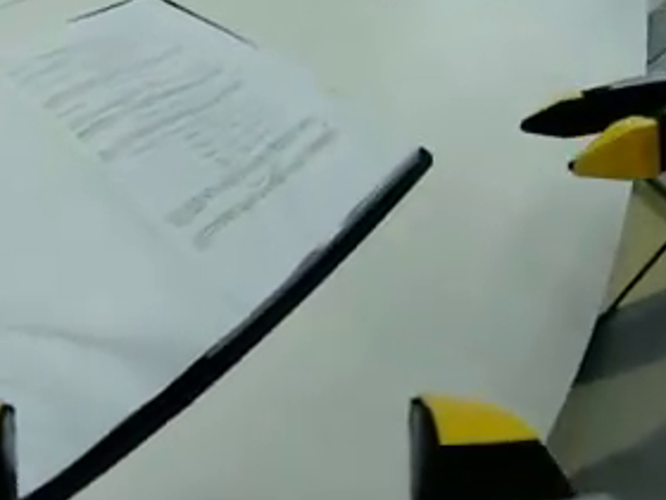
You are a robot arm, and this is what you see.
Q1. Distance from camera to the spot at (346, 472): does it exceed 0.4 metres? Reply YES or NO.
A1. NO

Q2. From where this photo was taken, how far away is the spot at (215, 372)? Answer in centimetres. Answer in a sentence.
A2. From where the picture was taken, the spot at (215, 372) is about 22.9 centimetres away.

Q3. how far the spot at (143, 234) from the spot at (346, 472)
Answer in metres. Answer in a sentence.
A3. The 3D distance between the spot at (143, 234) and the spot at (346, 472) comes to 0.160 metres.

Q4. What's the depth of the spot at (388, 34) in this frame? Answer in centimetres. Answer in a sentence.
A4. Looking through the camera, the spot at (388, 34) is about 47.6 centimetres away.

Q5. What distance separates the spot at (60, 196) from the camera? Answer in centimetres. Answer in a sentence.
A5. The spot at (60, 196) appears at a camera distance of 25.2 centimetres.

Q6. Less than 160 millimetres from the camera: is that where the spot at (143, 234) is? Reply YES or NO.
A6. NO

